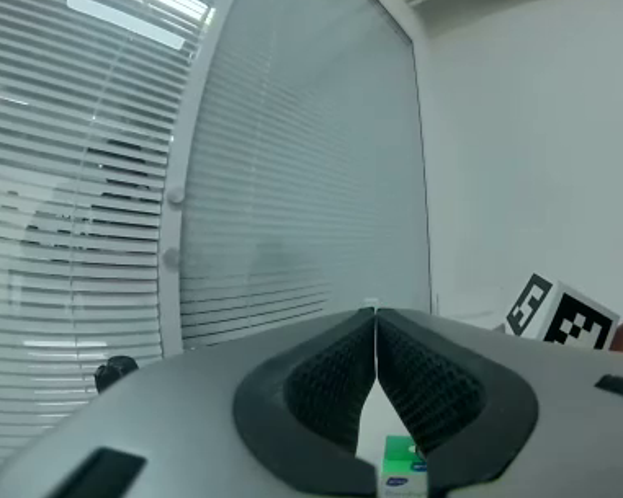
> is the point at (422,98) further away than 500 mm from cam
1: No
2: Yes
2: Yes
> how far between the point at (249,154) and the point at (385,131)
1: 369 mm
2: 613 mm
2: 613 mm
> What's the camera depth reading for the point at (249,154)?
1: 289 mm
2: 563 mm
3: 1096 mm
2: 563 mm
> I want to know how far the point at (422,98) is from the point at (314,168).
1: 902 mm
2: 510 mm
1: 902 mm
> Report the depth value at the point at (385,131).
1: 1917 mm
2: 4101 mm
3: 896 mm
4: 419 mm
3: 896 mm
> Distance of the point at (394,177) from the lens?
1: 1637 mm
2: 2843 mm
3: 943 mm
3: 943 mm
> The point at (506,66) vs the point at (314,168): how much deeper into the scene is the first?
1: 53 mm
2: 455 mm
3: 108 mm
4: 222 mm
3: 108 mm
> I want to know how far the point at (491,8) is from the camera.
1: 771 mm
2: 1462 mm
1: 771 mm
